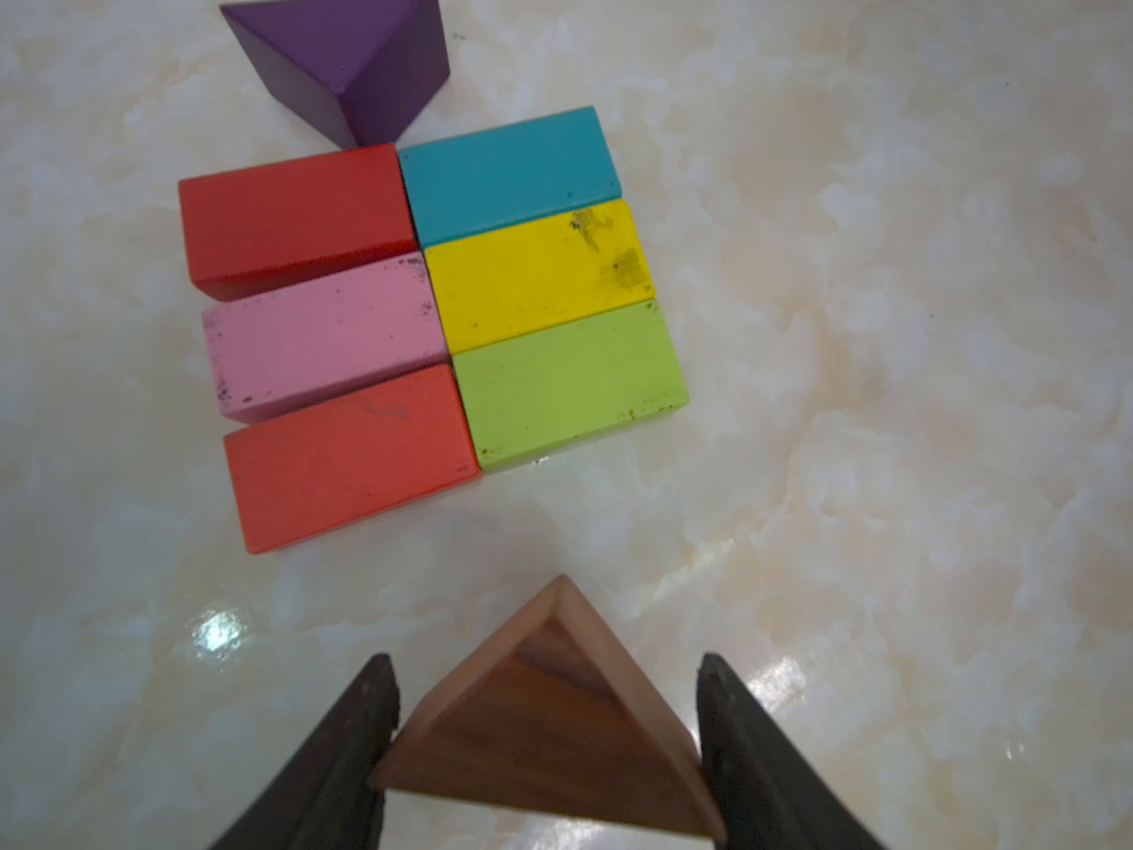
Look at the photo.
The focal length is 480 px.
> What is the real-world size of the yellow block @ (520,278) at its longest?
a. 5.9cm
b. 3.6cm
a
> What is the real-world size of the rectangle @ (567,382) at its longest?
a. 5.8cm
b. 2.8cm
a
> Check whether the rectangle @ (567,382) measures more than 1cm from side to side.
a. Yes
b. No
a
> Grasp planning: width of the yellow block @ (520,278)?
a. 6.7cm
b. 4.4cm
c. 2.9cm
c
> What's the depth of the rectangle @ (567,382) in this frame?
a. 12.8cm
b. 20.7cm
a
> What distance is the yellow block @ (520,278) from the camera at?
a. 8.1cm
b. 13.2cm
c. 21.5cm
b
> Distance from the rectangle @ (567,382) to the yellow block @ (520,278)?
a. 3.0cm
b. 4.9cm
a
